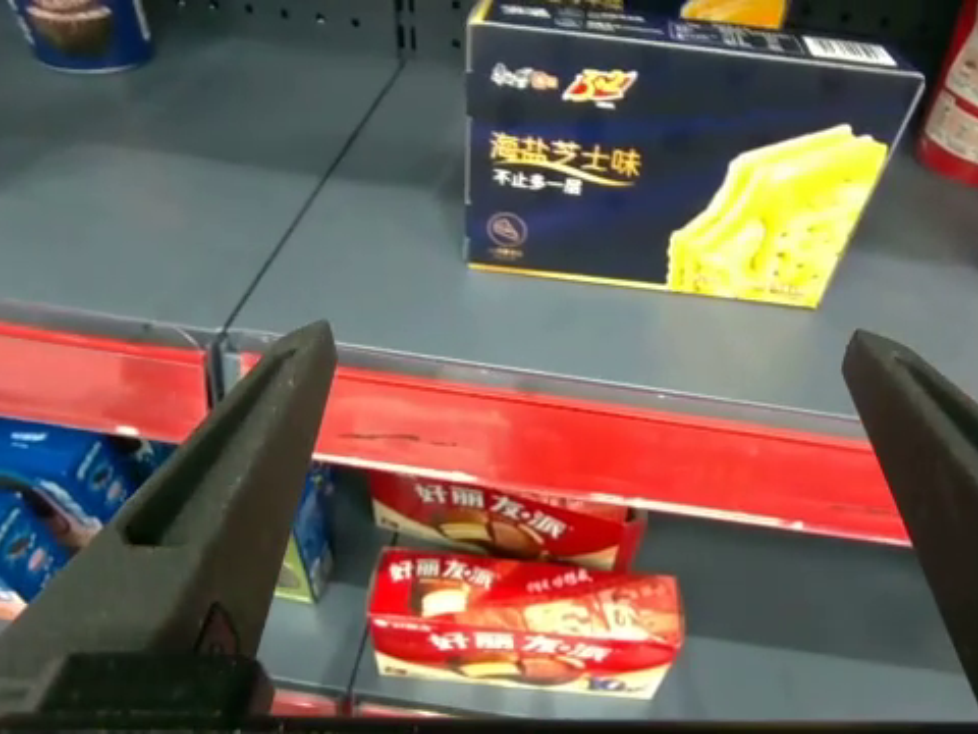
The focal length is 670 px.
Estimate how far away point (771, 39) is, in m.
0.257
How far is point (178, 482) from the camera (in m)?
0.083
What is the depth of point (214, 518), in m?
0.079
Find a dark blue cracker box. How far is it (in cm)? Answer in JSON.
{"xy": [683, 182], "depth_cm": 27.7}
